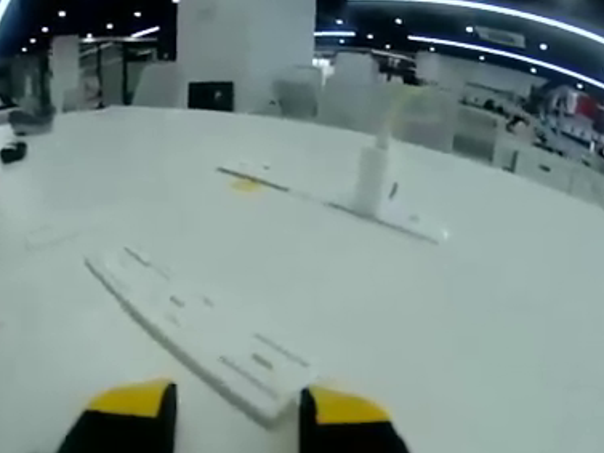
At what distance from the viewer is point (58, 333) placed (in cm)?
13.5

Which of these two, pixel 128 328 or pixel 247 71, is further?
pixel 247 71

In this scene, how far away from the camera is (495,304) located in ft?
0.664

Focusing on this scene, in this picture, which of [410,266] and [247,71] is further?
[247,71]

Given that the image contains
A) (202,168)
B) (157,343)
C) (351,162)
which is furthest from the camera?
(351,162)

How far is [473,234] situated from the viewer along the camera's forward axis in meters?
0.311

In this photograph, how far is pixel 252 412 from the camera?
12.0 centimetres

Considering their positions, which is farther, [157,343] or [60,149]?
[60,149]

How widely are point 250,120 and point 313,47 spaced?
2888 mm

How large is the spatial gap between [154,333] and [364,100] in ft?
3.785

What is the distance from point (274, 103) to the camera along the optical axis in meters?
2.833

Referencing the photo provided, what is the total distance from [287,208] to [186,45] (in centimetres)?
341.8

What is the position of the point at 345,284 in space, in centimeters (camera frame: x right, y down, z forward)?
(2.8, 3.7, 21.5)

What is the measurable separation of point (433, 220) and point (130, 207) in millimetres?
304

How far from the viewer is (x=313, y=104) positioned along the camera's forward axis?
7.775 ft

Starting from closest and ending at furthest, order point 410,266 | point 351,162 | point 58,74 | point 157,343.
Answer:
point 157,343 → point 410,266 → point 351,162 → point 58,74

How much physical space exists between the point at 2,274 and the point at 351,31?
19.550ft

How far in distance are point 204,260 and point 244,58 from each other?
9.469 ft

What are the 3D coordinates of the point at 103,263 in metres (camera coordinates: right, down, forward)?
(-0.134, 0.026, 0.200)

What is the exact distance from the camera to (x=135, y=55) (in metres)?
4.720

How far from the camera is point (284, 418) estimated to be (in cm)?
12.0

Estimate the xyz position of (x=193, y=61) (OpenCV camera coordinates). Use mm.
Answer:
(-1027, -1679, 2977)

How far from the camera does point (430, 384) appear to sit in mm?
141
